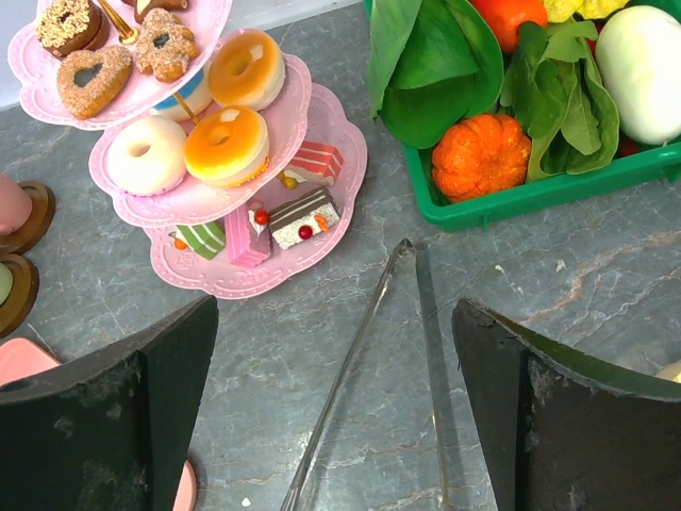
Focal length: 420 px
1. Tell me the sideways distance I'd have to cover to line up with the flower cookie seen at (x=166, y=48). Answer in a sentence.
Relative to the jaws, the side-to-side position of the flower cookie seen at (x=166, y=48) is 0.099 m left.
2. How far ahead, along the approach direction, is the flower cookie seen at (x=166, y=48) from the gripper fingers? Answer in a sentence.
The approach-axis offset between the TCP and the flower cookie seen at (x=166, y=48) is 0.173 m.
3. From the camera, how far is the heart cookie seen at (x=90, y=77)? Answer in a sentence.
The heart cookie seen at (x=90, y=77) has a depth from the camera of 0.252 m.
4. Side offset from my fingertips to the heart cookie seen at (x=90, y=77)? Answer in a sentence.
The sideways correction needed to align the end effector with the heart cookie seen at (x=90, y=77) is 0.147 m left.
